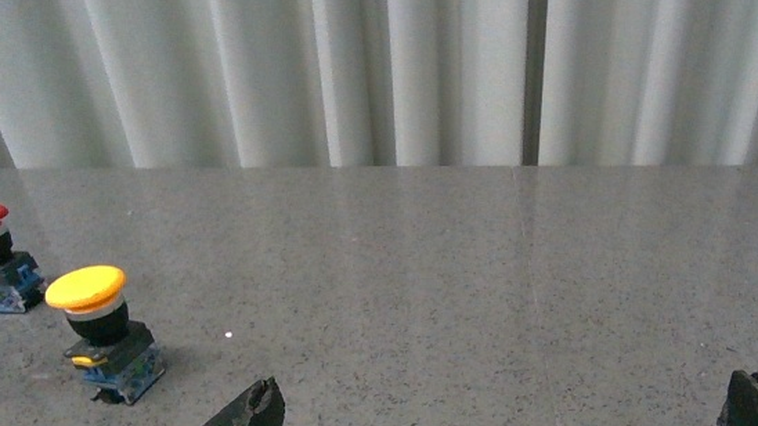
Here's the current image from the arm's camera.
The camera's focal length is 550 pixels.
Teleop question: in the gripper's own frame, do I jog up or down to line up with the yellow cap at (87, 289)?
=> down
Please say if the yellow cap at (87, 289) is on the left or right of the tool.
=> left
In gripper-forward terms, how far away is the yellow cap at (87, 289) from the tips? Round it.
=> 0.18 m
